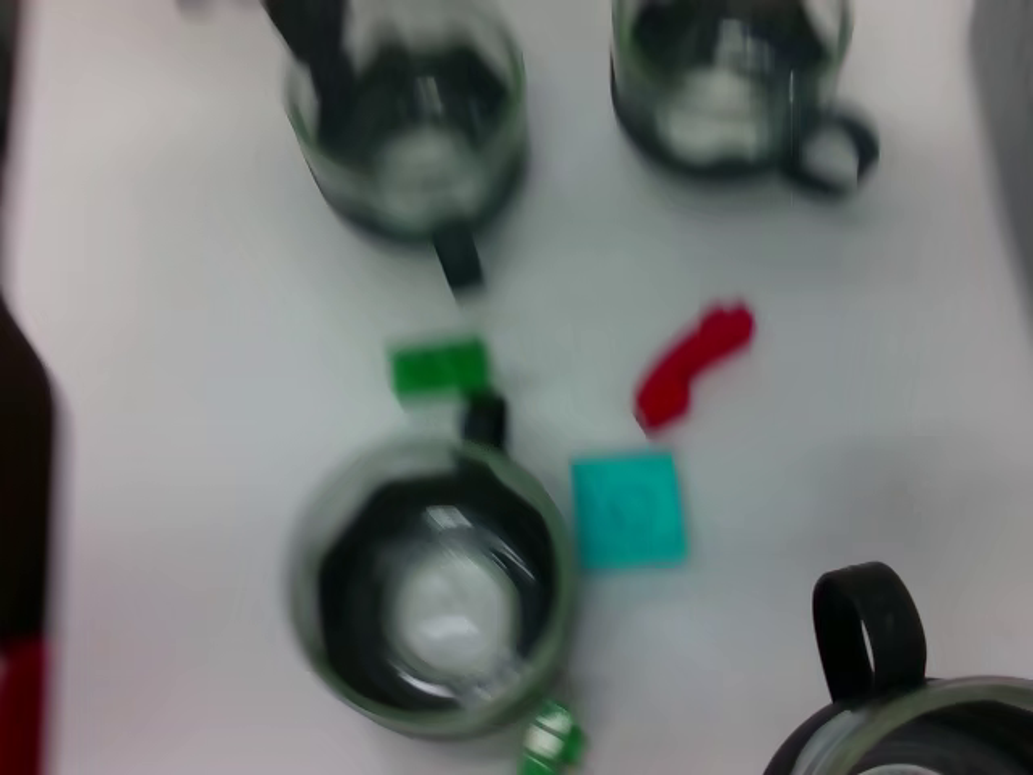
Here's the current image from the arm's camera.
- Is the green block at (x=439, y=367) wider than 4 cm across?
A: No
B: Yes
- A: No
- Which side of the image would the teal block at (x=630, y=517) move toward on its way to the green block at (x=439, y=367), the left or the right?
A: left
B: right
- A: left
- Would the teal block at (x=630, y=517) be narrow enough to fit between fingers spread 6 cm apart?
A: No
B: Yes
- B: Yes
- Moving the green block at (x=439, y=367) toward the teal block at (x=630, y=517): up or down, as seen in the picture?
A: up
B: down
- B: down
